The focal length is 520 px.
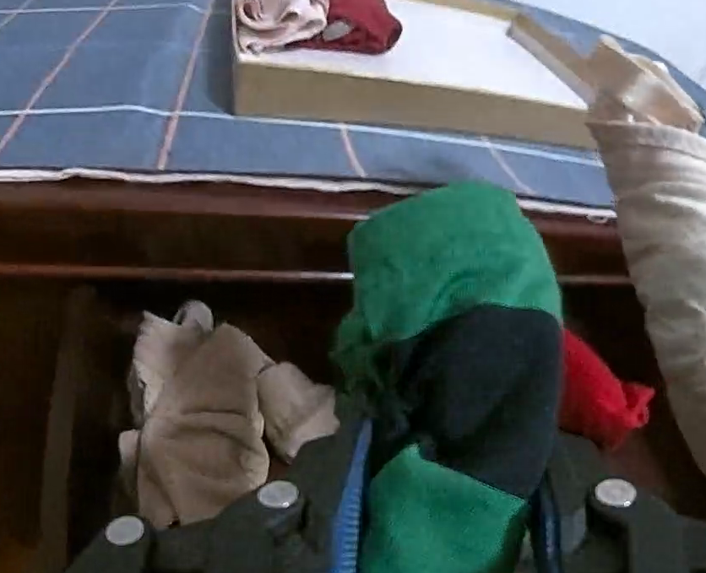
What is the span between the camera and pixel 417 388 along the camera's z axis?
3.74 inches

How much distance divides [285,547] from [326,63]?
313mm

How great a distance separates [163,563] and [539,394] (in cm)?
6.9

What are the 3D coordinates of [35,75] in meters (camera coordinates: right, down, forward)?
(-0.200, -0.122, 0.258)

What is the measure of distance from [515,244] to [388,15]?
0.29 metres

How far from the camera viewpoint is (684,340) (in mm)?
165

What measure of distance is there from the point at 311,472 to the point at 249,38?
0.30 m

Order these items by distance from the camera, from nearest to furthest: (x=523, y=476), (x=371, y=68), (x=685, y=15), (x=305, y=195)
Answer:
(x=523, y=476), (x=305, y=195), (x=371, y=68), (x=685, y=15)

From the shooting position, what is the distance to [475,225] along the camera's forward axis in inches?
4.03

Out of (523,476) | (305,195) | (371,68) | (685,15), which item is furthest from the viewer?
(685,15)

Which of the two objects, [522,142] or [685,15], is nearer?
[522,142]

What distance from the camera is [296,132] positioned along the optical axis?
255 millimetres

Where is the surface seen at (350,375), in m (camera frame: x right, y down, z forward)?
(-0.001, 0.019, 0.111)

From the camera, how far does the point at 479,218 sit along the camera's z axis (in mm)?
103

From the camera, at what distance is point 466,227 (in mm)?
102

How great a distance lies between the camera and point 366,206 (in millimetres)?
225

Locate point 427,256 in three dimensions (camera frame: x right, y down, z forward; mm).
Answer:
(15, -6, 102)

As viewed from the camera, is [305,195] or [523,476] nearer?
[523,476]

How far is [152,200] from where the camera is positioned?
209 millimetres

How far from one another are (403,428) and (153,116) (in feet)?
0.72

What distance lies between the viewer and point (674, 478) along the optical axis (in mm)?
325

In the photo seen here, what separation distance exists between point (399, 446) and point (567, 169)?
254mm

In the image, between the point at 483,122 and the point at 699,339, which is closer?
the point at 699,339
